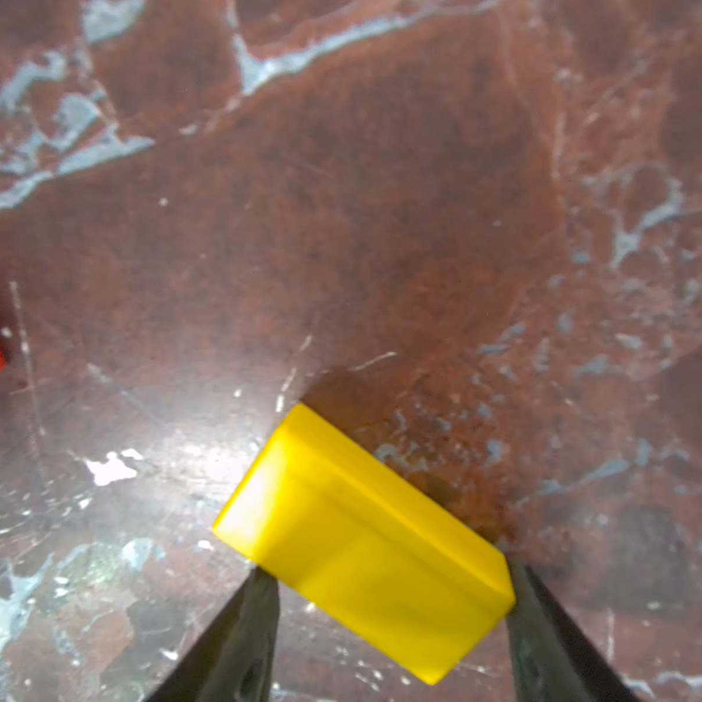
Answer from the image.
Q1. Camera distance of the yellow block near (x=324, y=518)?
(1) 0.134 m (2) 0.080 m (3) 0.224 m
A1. (2) 0.080 m

